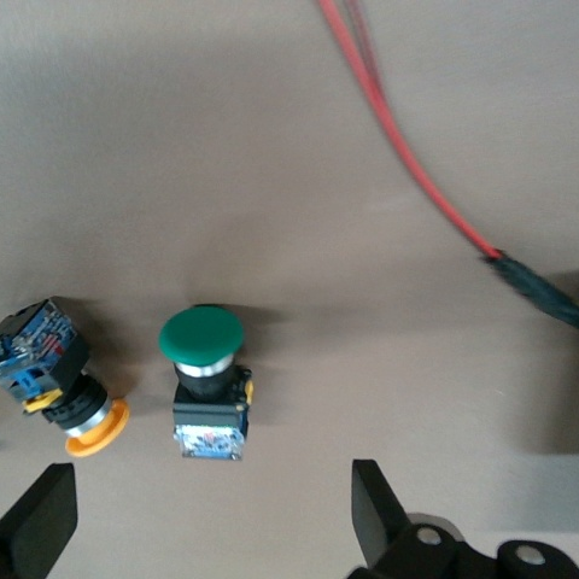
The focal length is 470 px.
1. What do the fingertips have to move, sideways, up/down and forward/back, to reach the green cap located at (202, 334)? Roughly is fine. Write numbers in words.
left ten millimetres / up thirty-nine millimetres / forward fifty-four millimetres
